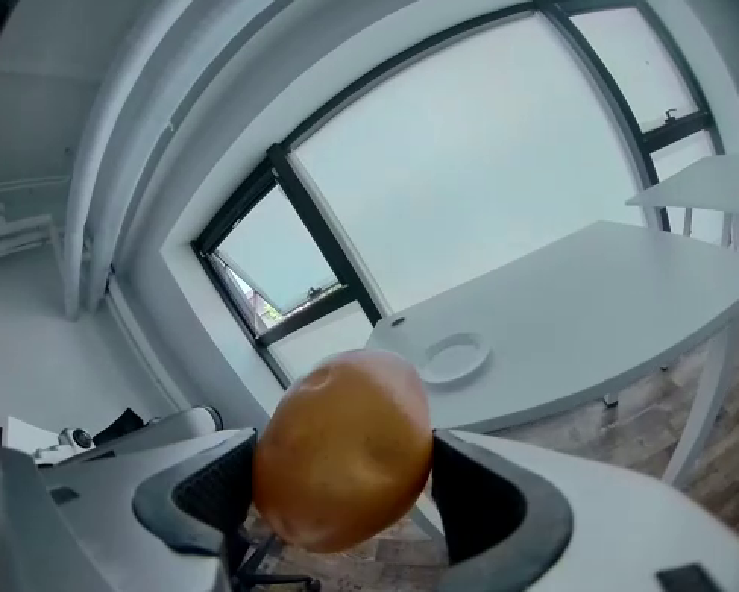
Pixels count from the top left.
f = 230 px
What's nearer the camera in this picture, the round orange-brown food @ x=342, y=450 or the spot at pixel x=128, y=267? round orange-brown food @ x=342, y=450
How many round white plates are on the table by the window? There is one round white plate on the table.
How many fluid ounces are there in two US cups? There are 16 US fluid ounces in two US cups.
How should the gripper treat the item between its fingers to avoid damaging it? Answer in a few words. Grip gently, without squeezing hard.
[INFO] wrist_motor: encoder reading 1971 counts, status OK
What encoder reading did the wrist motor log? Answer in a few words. 1971 counts
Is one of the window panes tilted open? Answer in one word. Yes
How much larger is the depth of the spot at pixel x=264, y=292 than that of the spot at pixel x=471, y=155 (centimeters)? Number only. 55.6
